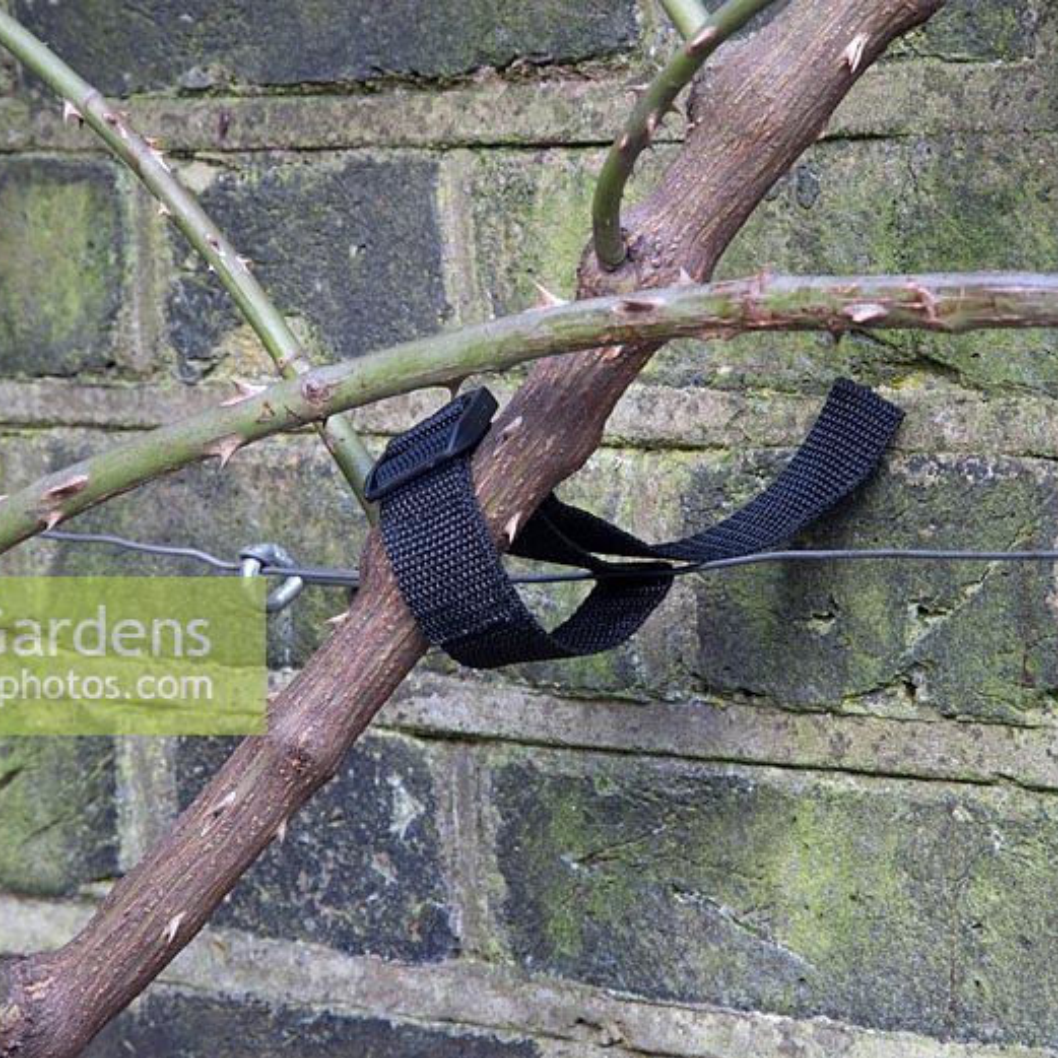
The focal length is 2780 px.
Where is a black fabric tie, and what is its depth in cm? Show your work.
Position in the image: (575, 535)
Endpoints: (392, 567), (872, 474)
Apparent size = √((872 − 392)² + (567 − 474)²) = 489 px
True size ≈ 12.8 cm
Depth = focal length × true size / apparent size = 2780 × 12.8 / 489 = 72.8 cm
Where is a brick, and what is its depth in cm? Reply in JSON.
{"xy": [908, 234], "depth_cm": 79.6}
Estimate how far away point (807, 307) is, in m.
0.646
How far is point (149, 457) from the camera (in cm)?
69.4
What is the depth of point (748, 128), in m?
0.726
